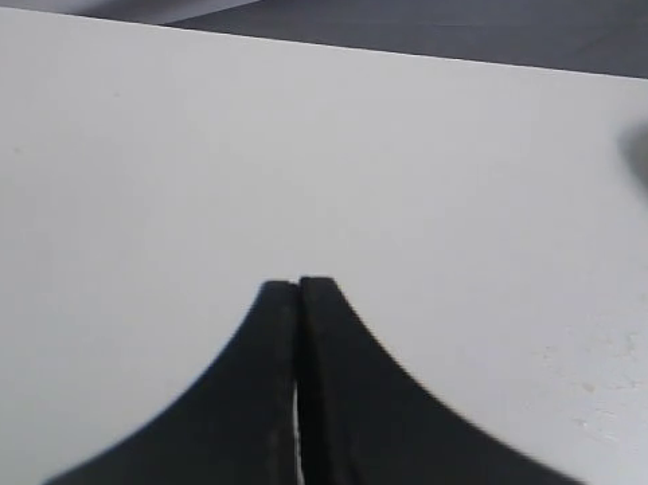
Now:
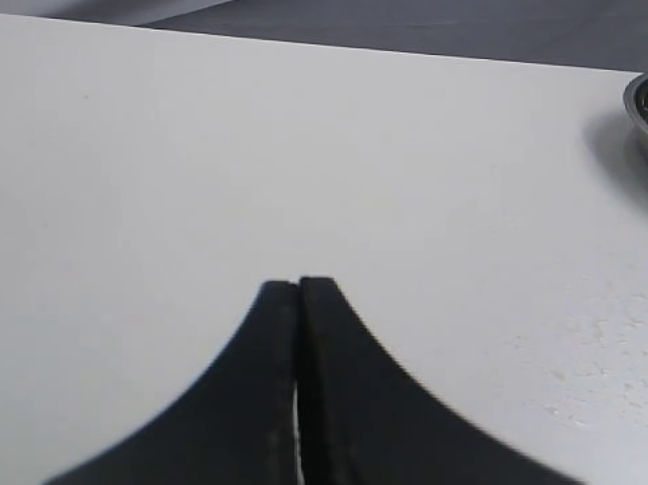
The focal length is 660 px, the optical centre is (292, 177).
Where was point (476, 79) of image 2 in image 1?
[508, 85]
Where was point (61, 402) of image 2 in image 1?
[89, 396]
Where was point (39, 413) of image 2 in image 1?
[68, 405]
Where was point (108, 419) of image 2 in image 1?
[135, 415]
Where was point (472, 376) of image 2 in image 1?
[499, 386]
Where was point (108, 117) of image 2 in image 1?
[139, 115]
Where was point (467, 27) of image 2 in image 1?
[498, 31]
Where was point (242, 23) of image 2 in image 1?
[272, 24]
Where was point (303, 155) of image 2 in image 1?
[331, 157]
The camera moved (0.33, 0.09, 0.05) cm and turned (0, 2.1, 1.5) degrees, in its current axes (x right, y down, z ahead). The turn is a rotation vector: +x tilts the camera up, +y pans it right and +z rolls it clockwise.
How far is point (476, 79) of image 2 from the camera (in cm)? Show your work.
Same point in image 1: (508, 85)
Lens distortion: small
Without the rotation = (508, 85) rotated by (0, -2.1, -1.5) degrees = (479, 81)
Parallax in x = 479 - 476 = 3 px, too small to triangulate
Depth by eye ~ 63.4 cm
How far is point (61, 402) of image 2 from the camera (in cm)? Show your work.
Same point in image 1: (89, 396)
Lens distortion: small
Without the rotation = (89, 396) rotated by (0, -2.1, -1.5) degrees = (68, 404)
Parallax in x = 68 - 61 = 7 px, too small to triangulate
Depth by eye ~ 31.0 cm
